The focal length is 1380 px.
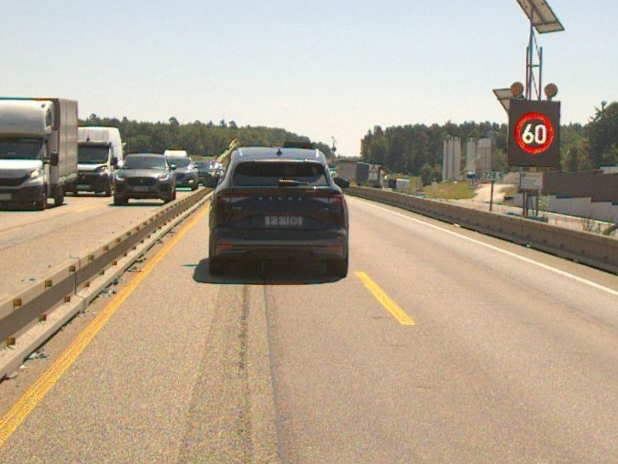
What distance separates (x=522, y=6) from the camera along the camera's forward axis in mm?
36611

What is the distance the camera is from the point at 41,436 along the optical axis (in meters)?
7.46

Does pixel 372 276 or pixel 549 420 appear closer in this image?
pixel 549 420

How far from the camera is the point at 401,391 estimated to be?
29.7ft

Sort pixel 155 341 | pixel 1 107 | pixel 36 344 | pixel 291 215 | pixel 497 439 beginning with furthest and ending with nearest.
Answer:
pixel 1 107 > pixel 291 215 > pixel 155 341 > pixel 36 344 > pixel 497 439

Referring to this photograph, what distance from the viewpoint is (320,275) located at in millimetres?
17925

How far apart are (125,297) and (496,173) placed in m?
21.8

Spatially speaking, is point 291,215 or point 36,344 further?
point 291,215

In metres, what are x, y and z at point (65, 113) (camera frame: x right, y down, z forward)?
(-7.52, -3.46, 42.25)

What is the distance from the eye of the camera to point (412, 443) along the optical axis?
7.45 metres

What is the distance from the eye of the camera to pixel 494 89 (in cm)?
3727

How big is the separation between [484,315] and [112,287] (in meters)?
4.51

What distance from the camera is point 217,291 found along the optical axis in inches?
612

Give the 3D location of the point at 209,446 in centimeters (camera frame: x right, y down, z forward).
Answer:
(-52, 107, 728)

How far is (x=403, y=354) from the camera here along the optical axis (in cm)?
1076

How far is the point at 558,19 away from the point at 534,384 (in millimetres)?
27979

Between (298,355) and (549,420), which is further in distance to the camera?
(298,355)

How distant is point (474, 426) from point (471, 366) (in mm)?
2213

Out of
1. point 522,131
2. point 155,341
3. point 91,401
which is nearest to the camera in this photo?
point 91,401

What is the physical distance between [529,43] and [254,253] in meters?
21.1

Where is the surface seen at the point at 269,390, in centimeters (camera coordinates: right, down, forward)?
(-25, 97, 899)

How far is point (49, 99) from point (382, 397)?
33655 mm

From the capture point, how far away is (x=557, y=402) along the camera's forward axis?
8.78m
